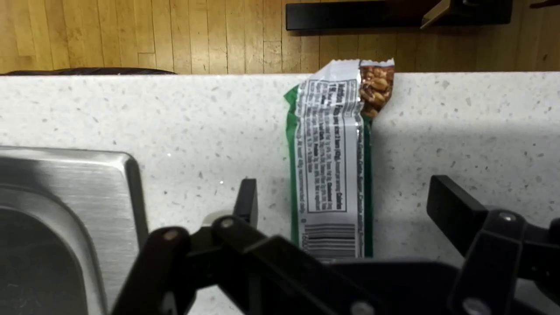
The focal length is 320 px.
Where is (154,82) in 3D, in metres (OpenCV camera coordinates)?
(-0.070, -0.039, 0.174)

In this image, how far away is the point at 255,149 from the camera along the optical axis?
0.580 feet

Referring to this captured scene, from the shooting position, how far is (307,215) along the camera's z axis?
15.8cm

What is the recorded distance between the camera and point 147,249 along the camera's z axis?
0.327 feet

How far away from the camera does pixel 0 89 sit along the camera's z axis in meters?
0.18

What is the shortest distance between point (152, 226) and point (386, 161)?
14.1 cm

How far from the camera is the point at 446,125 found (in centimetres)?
16.7

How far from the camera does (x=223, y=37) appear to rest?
100.4 centimetres

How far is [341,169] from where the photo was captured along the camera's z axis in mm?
153

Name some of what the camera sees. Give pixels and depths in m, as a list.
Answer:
- metal sink (136, 196): 0.185 m
- bar (330, 153): 0.152 m

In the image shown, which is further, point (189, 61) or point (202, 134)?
point (189, 61)

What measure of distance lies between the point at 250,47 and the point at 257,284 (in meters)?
0.99

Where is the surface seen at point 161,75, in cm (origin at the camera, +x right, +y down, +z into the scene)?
(-6.6, -4.3, 17.4)

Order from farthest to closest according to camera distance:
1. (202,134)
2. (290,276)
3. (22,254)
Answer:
(22,254) → (202,134) → (290,276)

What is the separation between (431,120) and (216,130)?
0.377ft

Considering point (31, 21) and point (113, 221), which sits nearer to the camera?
point (113, 221)

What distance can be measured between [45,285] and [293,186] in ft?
0.60

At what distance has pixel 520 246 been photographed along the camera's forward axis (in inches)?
3.59
